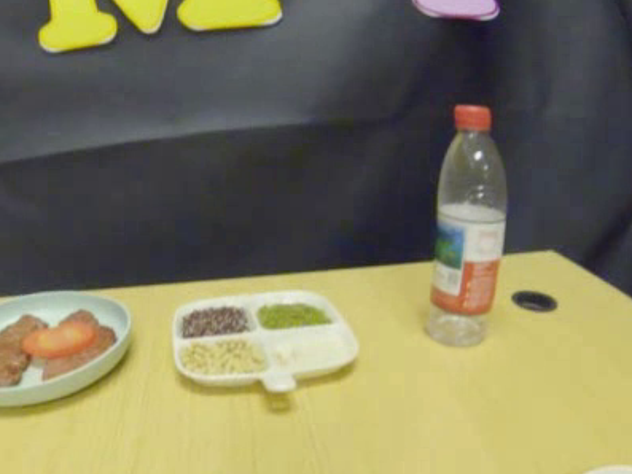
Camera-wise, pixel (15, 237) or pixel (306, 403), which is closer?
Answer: pixel (306, 403)
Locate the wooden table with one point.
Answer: (425, 442)
